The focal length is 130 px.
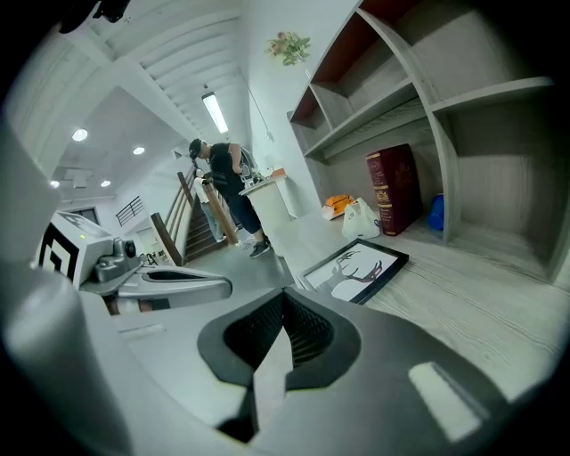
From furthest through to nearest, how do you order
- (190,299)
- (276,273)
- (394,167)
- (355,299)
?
(276,273) → (394,167) → (355,299) → (190,299)

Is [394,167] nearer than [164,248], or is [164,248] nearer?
[394,167]

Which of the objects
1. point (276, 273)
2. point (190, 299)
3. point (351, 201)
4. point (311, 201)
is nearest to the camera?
point (190, 299)

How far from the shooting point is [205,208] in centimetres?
237.5

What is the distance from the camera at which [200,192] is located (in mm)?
2271

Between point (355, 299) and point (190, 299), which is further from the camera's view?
point (355, 299)

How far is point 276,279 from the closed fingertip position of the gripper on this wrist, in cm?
103.7

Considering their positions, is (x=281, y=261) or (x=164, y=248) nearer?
(x=281, y=261)

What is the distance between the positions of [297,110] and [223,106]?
237.9 centimetres

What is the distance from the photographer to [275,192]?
4.034 ft

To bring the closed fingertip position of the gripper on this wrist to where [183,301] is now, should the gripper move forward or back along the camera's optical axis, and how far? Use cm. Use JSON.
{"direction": "back", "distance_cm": 1.9}

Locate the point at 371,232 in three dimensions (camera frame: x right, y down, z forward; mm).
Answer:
(236, 21, 332)

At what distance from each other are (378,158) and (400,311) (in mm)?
305

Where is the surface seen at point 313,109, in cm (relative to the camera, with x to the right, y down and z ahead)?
(14.5, -59.4, 55.5)

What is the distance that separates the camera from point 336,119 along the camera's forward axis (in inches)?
15.03

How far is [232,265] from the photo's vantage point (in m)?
1.645

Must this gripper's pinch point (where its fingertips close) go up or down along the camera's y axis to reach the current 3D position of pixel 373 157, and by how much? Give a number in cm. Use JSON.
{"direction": "up", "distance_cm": 21.2}

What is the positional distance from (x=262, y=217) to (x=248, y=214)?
30.8cm

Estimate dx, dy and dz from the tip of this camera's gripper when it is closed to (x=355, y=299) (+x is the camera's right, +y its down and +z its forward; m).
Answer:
(0.124, 0.071, 0.086)

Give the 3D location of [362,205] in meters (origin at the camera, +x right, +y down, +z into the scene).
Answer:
(0.228, -0.059, 0.364)

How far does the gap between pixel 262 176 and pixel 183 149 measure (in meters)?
3.932

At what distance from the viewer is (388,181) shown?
0.265 metres

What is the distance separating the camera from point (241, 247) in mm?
2176

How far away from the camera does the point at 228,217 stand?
2585 mm

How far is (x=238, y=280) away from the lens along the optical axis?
126.2 cm

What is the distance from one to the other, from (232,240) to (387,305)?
2.639 metres

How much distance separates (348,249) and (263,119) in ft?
6.141
